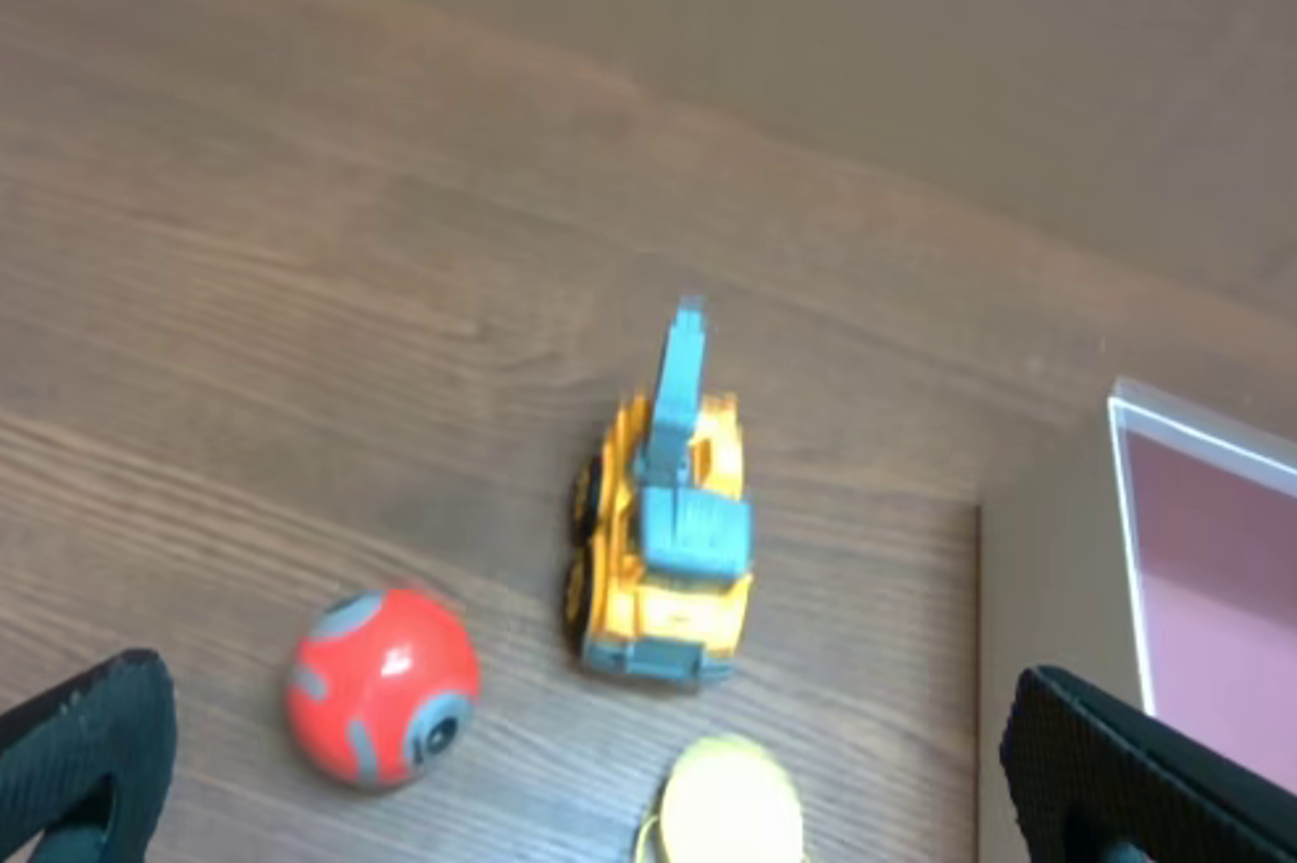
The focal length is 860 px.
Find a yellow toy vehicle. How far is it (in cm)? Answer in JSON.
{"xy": [659, 574], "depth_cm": 28.8}
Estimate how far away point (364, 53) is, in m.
0.510
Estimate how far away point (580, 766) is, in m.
0.298
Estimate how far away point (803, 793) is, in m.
0.311
